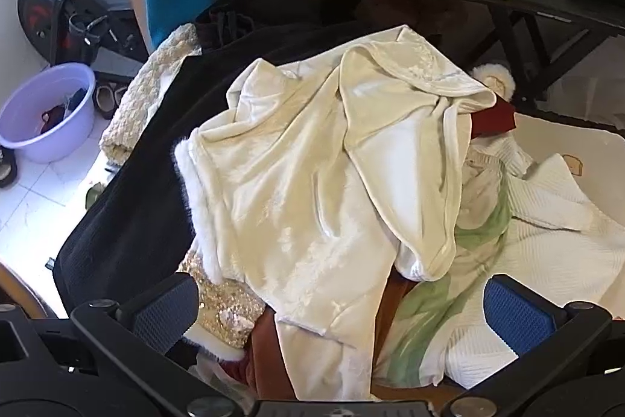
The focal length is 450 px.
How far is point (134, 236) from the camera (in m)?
0.559
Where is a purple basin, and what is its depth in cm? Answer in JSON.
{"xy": [46, 111], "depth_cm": 155.4}
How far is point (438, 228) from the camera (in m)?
0.557
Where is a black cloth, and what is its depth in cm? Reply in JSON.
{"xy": [127, 219], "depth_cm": 57.5}
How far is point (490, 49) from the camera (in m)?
1.301
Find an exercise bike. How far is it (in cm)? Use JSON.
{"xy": [49, 2], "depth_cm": 135.4}
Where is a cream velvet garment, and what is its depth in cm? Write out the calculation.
Position in the image: (314, 171)
Opposite edges: (206, 122), (446, 270)
Span in pixels = sqrt((446 - 206)**2 + (270 - 122)**2) = 282 px
Physical span ~ 36.4 cm
Depth = focal length * physical span / span in pixels = 450 * 36.4 / 282 = 58.1 cm
